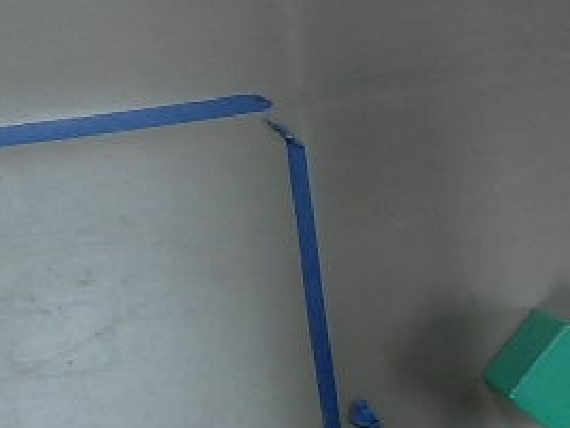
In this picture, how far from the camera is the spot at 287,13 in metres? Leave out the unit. 0.518
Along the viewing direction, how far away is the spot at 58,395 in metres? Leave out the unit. 0.525
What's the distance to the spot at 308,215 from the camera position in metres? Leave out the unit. 0.528
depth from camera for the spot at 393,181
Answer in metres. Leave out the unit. 0.530
